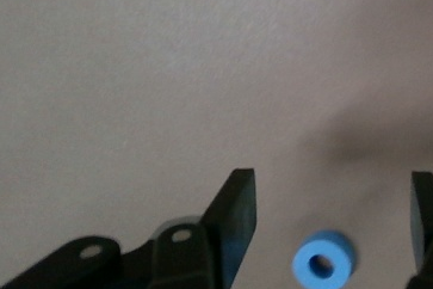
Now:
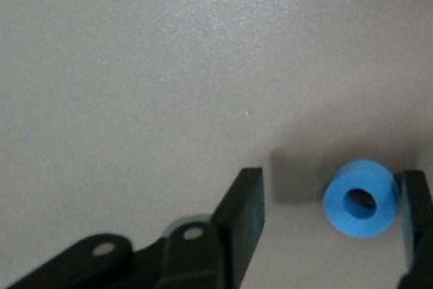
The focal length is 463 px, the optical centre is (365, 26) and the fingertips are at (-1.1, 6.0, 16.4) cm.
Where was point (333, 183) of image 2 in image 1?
[302, 249]
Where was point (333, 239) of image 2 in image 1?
out of view
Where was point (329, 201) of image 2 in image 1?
[297, 263]
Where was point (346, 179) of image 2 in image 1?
[312, 246]
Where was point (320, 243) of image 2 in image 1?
out of view
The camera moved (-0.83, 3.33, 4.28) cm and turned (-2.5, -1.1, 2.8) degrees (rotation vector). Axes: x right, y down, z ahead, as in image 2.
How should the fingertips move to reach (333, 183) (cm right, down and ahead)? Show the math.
Same point in image 1: (302, 249)
Lens distortion: small
Corrected for the turn = (302, 249) rotated by (2.5, 1.1, -2.8) degrees = (322, 227)
Shift in y = 227 - 183 = 44 px
Pixels from centre = 227 - 26 = 201 px
Depth = (focal length * move down - pixels from centre * move ahead) / shift = (463 * 3.33 - 201 * 4.28) / 44 = (1541.79 - 860.28) / 44 = 681.51 / 44 = 15.5 cm
Right of the camera = (x - centre x) * depth / focal length = (333 - 365) * 15.5 / 463 = -1.1 cm
Down from the camera = (y - centre y) * depth / focal length = (183 - 26) * 15.5 / 463 = 5.3 cm
From the fingertips = (right, down, depth) - fingertips = (-1.1, 5.3, 15.5) - (-1.1, 6.0, 16.4) = (0.0, -0.7, -0.9) cm
Between the fingers? yes
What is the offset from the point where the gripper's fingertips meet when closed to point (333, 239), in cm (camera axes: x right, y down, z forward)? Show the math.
Same point in image 1: out of view, so can't triangulate
Depth ~ 16.6 cm
Right of the camera = (x - centre x) * depth / focal length = (333 - 365) * 16.6 / 463 = -1.1 cm
Down from the camera = (y - centre y) * depth / focal length = (239 - 26) * 16.6 / 463 = 7.6 cm
From the fingertips = (right, down, depth) - fingertips = (-1.1, 7.6, 16.6) - (-1.1, 6.0, 16.4) = (0.0, 1.6, 0.2) cm
Between the fingers? maybe
